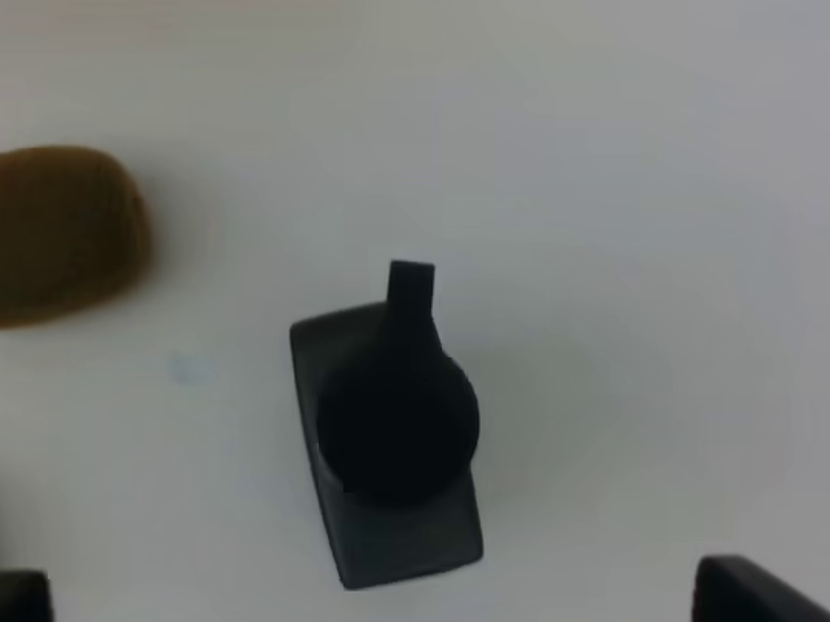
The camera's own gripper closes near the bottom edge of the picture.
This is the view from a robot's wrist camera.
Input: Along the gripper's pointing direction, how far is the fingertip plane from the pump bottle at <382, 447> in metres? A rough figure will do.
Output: Approximately 0.06 meters.
